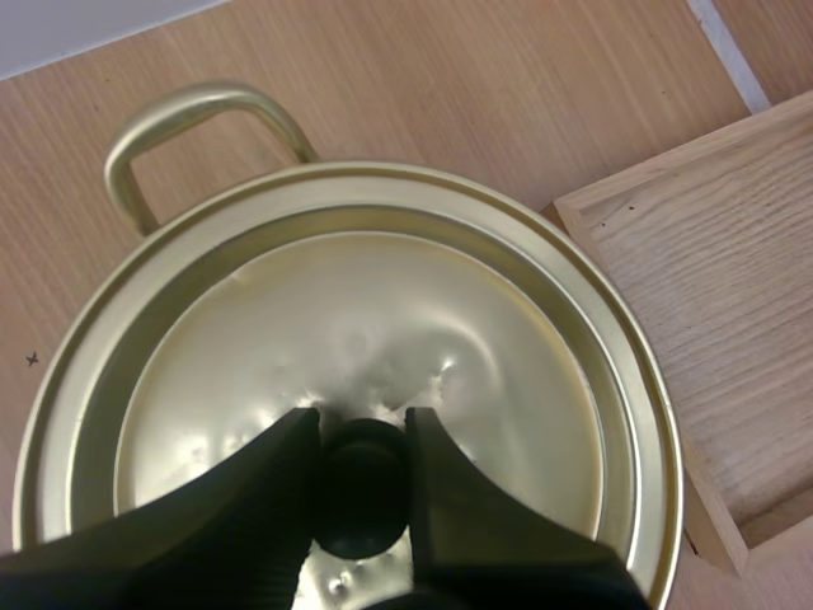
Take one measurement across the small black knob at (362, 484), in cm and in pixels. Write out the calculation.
Real size ≈ 3.2 cm
Edges: (358, 561), (366, 420)
Apparent size = √((366 − 358)² + (561 − 420)²) = 141 px
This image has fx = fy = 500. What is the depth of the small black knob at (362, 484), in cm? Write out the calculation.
Distance from the camera = focal length × real size / apparent size = 500 × 3.2 / 141 = 11.3 cm
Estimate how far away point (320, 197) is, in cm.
13.7
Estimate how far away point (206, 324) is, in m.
0.137
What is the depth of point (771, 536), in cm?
18.7
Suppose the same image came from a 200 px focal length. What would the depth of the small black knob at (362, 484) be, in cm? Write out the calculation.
Distance from the camera = focal length × real size / apparent size = 200 × 3.2 / 141 = 4.5 cm
